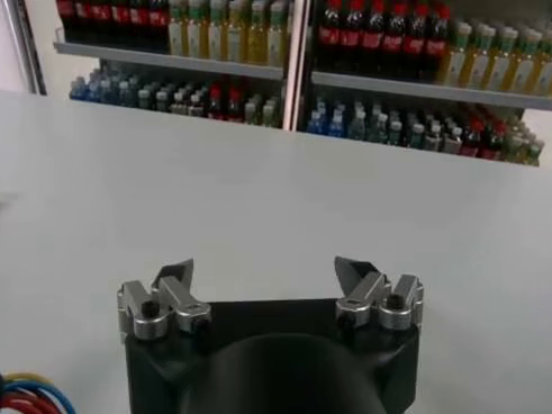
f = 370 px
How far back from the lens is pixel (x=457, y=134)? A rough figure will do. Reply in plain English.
1.4 meters from the camera.
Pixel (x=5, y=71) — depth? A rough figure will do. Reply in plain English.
2.2 meters or so.
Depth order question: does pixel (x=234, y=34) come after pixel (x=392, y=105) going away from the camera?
No.
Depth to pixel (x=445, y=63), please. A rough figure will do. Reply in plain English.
Its depth is about 1.3 meters.
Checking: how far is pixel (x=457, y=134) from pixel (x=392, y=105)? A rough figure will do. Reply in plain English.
It's about 0.3 meters.
